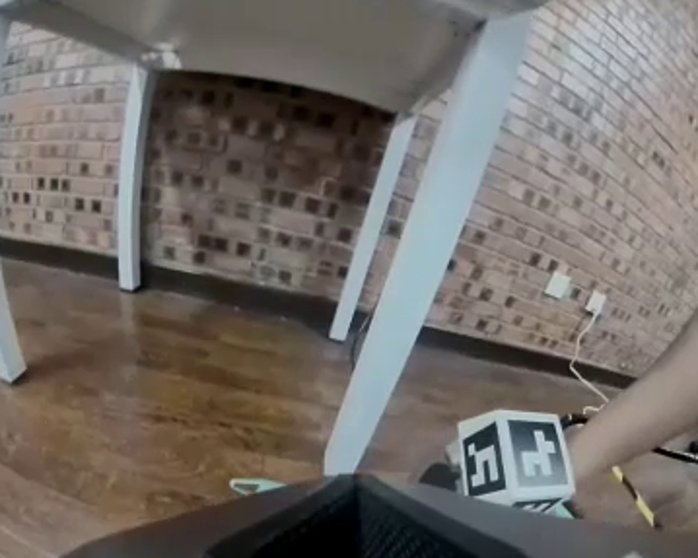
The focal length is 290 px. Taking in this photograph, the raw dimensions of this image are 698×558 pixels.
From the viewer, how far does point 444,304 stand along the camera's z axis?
3.340 ft

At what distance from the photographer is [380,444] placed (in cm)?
56.1

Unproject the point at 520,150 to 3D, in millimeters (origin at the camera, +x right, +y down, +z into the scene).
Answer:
(546, -434, 862)

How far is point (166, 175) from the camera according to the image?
0.830 metres

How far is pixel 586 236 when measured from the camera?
96.1 cm

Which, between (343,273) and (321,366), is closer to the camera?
(321,366)

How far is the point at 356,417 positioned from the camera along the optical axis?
40.6cm

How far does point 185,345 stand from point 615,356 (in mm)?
1883

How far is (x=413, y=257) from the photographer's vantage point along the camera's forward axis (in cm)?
33.5

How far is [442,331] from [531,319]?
1.293 ft

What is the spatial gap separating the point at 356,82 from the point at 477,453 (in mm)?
782

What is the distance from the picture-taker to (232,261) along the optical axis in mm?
929

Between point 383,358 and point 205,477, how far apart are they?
0.359 m

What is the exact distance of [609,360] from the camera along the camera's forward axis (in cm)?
117.2

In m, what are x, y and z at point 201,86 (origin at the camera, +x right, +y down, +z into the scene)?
(-0.424, -0.577, 0.759)

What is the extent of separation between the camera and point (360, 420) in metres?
0.408

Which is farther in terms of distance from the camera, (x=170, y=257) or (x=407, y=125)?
(x=170, y=257)

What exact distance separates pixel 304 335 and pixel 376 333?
1.896ft

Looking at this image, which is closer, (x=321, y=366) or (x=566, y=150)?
(x=321, y=366)

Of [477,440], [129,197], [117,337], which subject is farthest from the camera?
[129,197]

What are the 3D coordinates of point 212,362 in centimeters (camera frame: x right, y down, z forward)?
(-34.0, 20.0, 67.0)

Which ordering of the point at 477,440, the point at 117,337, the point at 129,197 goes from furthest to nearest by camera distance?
the point at 129,197
the point at 117,337
the point at 477,440

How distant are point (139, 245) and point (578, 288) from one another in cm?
164.5
